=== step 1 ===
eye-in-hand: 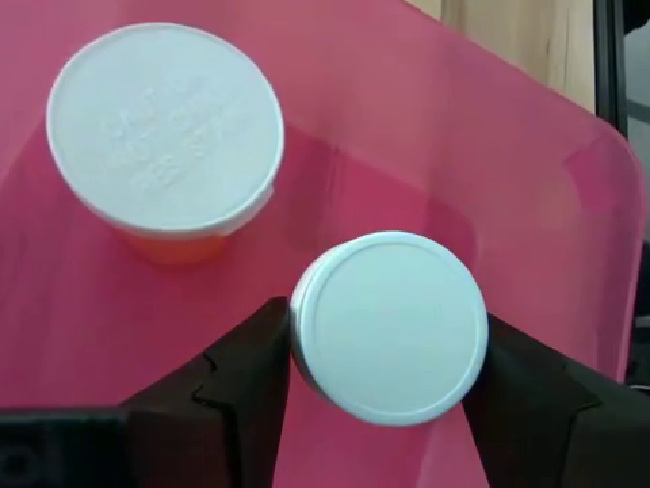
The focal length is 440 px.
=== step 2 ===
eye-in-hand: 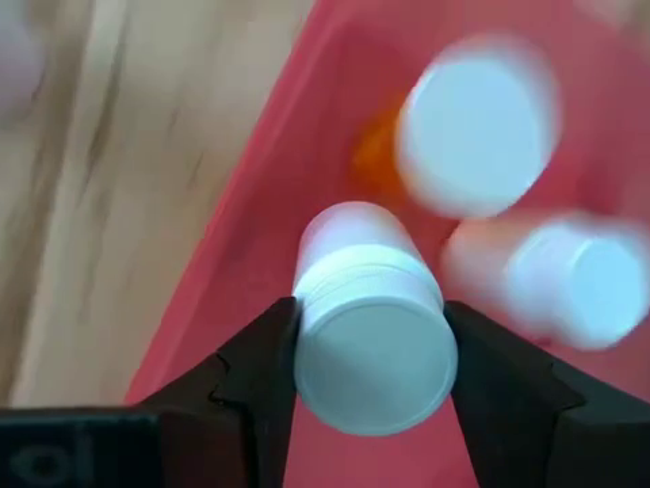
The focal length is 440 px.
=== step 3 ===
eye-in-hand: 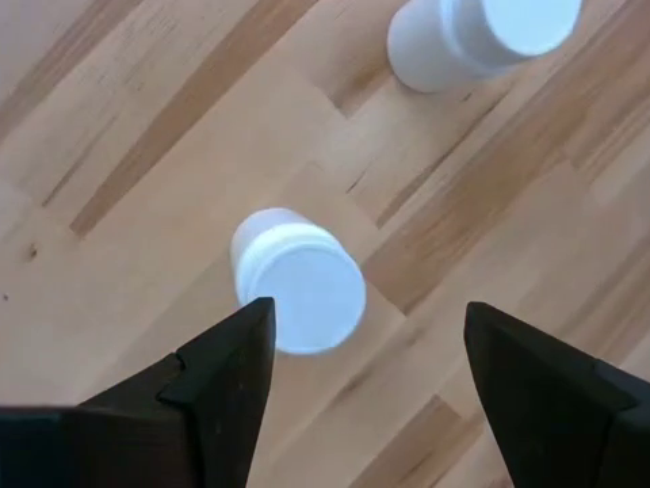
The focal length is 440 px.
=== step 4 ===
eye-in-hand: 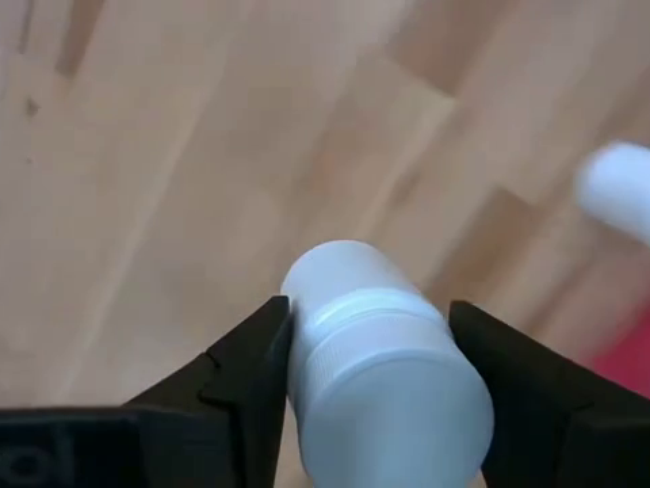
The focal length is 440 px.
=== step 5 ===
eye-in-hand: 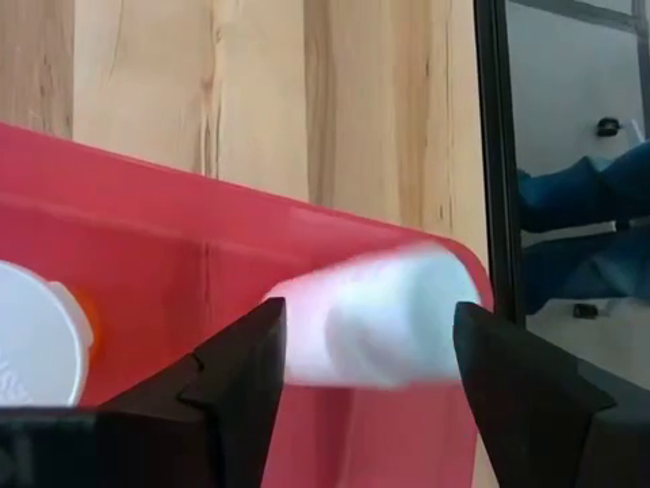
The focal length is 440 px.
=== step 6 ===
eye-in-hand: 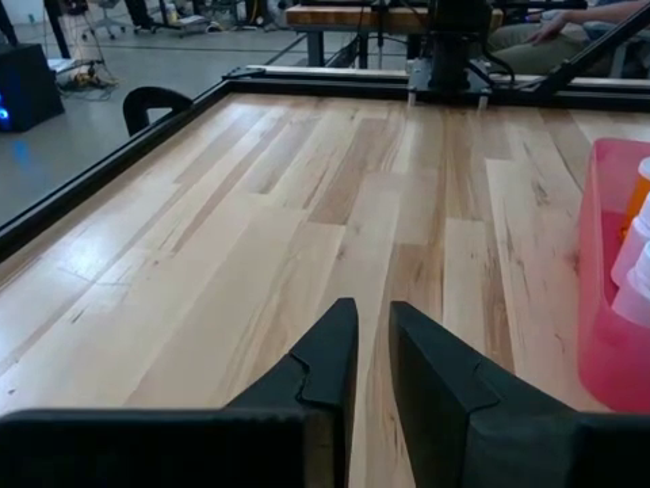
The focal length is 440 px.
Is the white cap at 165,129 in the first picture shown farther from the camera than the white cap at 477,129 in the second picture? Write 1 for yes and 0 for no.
0
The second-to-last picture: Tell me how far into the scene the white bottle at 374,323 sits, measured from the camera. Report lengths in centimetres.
11.5 centimetres
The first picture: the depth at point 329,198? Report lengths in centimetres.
17.1 centimetres
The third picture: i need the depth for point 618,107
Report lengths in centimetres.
22.7 centimetres
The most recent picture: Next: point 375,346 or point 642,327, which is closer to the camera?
Point 642,327
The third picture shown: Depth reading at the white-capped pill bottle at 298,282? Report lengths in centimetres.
12.9 centimetres
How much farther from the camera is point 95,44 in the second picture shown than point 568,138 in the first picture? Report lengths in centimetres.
3.0 centimetres
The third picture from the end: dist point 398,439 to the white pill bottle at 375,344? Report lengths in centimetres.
1.7 centimetres
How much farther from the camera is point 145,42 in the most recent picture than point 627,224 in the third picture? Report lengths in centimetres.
505.9 centimetres
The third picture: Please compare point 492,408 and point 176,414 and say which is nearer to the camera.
Point 176,414
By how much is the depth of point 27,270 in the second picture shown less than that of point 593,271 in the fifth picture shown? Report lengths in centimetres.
69.5 centimetres
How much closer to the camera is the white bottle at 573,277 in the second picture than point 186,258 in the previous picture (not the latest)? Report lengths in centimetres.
3.7 centimetres
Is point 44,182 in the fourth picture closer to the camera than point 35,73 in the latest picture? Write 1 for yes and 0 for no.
1
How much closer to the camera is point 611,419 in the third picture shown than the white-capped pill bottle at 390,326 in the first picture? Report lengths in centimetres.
2.1 centimetres
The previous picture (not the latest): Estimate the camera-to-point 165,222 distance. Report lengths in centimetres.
16.4 centimetres
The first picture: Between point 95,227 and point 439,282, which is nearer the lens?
Point 439,282
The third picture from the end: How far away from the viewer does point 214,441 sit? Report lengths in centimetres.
5.5 centimetres
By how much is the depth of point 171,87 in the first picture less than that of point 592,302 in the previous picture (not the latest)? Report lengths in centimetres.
122.7 centimetres
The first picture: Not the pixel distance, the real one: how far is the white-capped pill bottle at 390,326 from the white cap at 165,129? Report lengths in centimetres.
5.8 centimetres
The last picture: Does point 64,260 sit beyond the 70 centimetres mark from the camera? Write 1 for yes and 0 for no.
0
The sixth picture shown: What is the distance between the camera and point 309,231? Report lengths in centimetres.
39.9 centimetres
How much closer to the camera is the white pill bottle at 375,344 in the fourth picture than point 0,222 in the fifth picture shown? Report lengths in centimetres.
7.6 centimetres
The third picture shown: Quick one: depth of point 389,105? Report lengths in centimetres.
19.8 centimetres
